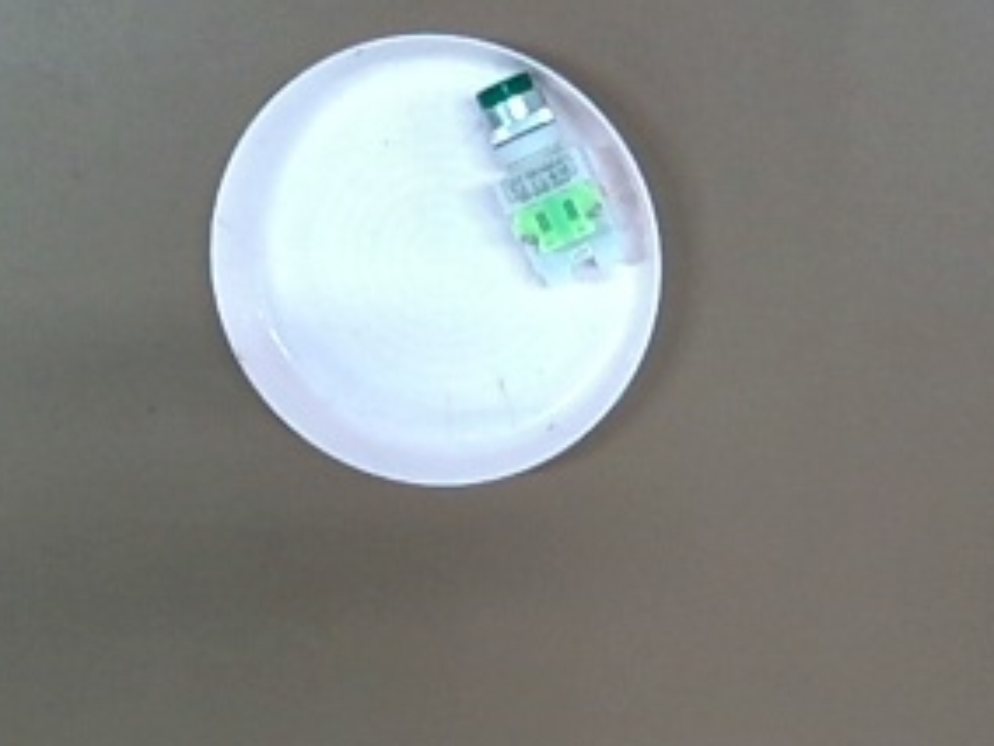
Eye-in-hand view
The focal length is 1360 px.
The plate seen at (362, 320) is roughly 18.6 centimeters across.
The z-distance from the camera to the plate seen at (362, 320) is 57.1 centimeters.
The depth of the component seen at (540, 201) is 53.0 centimeters.
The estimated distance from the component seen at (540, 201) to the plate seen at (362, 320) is 9.9 centimeters.
